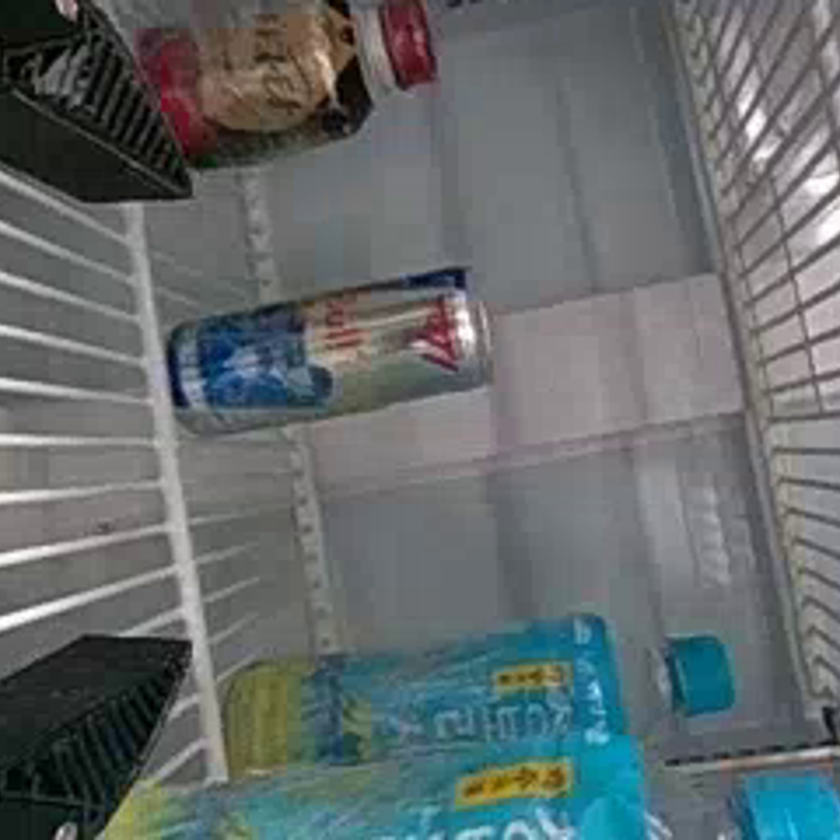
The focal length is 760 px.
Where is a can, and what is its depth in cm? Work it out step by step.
Position in the image: (323, 348)
Opposite edges: (171, 386), (486, 323)
Size in pixels = √((486 - 171)² + (386 - 323)²) = 321 px
Actual size ≈ 13.2 cm
Distance = focal length × actual size / size in pixels = 760 × 13.2 / 321 = 31.3 cm
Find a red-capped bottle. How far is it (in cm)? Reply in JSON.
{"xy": [274, 75], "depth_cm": 32.5}
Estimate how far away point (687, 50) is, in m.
0.451
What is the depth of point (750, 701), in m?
0.447
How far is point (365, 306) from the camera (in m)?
0.305
